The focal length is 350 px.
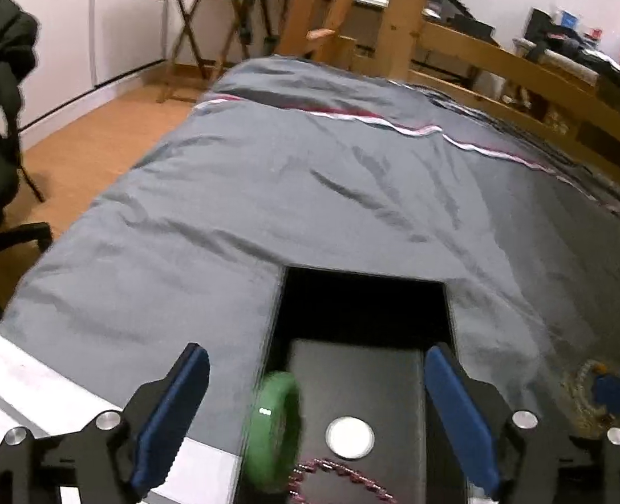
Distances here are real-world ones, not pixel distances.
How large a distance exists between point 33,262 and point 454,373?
1276 millimetres

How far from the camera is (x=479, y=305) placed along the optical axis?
0.928ft

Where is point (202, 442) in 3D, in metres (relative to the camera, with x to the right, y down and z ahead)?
(-0.070, 0.121, 0.196)

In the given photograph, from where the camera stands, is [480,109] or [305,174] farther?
[480,109]

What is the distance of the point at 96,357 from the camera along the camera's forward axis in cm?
21.8

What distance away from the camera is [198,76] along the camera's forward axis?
2.18m

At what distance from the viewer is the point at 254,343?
25.4 cm

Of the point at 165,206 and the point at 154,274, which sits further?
the point at 165,206

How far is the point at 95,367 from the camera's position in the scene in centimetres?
21.2

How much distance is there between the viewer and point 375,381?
0.819 ft

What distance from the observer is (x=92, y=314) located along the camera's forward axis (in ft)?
0.79

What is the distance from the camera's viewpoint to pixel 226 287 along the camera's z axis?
286 mm

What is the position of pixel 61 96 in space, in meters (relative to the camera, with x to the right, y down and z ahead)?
(-1.404, -0.889, 1.482)

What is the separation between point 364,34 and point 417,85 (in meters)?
1.27

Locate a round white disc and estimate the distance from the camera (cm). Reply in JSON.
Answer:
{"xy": [351, 438], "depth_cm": 21.1}

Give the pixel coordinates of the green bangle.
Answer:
(273, 445)

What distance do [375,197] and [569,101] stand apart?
0.75 metres

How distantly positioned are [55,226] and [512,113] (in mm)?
1515

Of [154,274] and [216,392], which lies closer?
[216,392]
